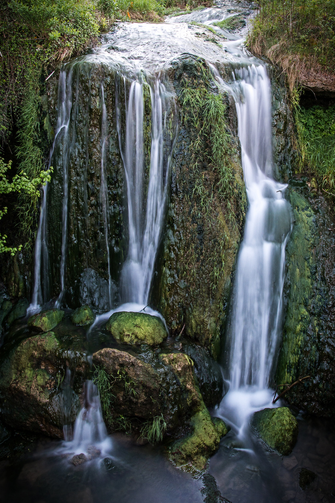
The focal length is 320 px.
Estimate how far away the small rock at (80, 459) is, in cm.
358.2
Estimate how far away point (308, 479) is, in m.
3.43
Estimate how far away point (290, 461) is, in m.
3.59
